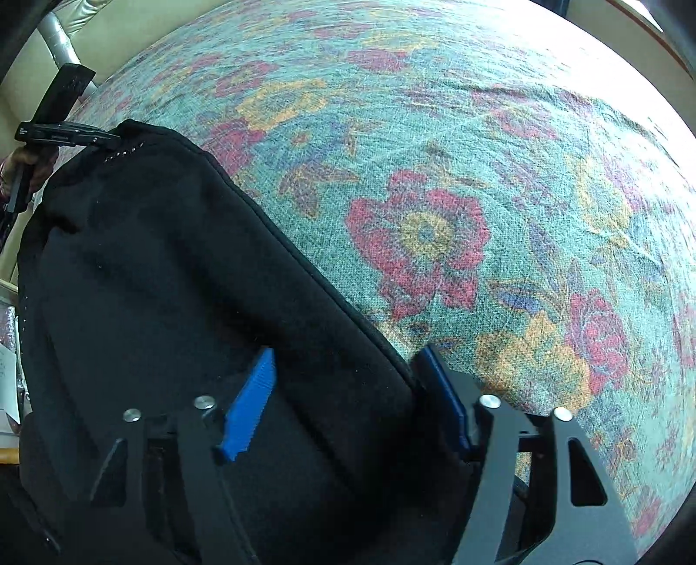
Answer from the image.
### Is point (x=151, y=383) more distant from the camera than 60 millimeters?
yes

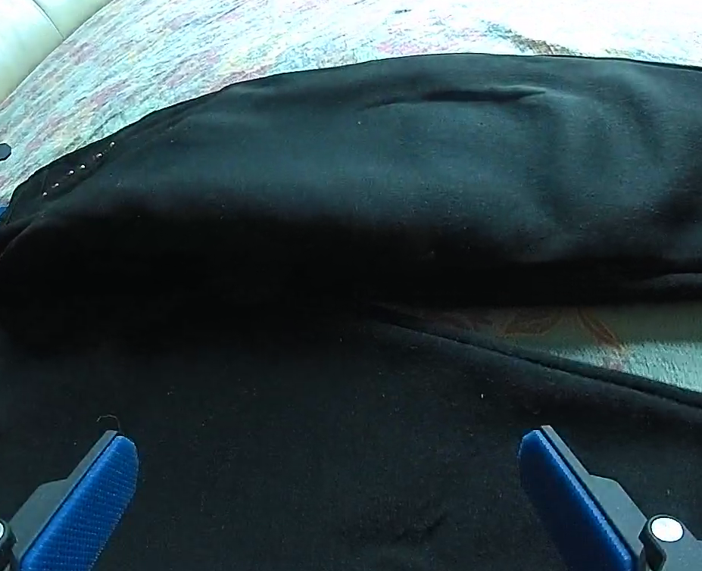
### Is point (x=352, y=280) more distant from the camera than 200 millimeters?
no

